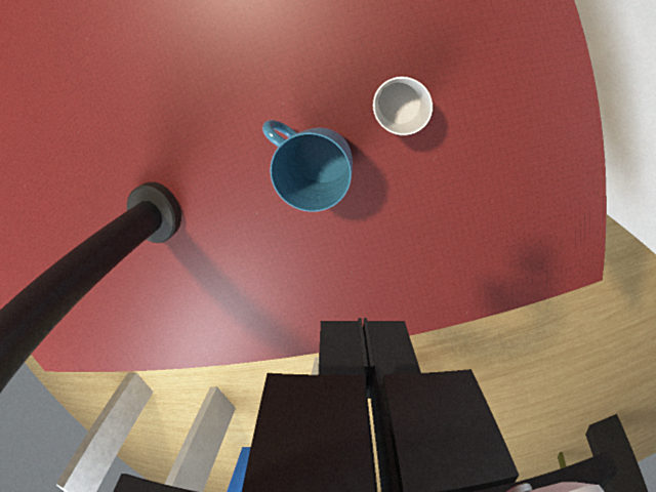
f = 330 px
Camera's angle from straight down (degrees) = 29
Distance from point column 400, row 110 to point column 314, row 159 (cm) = 11
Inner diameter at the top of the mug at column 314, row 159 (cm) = 7
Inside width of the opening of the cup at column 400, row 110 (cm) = 5
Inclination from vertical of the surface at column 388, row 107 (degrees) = 90
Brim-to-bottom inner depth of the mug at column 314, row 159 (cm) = 7
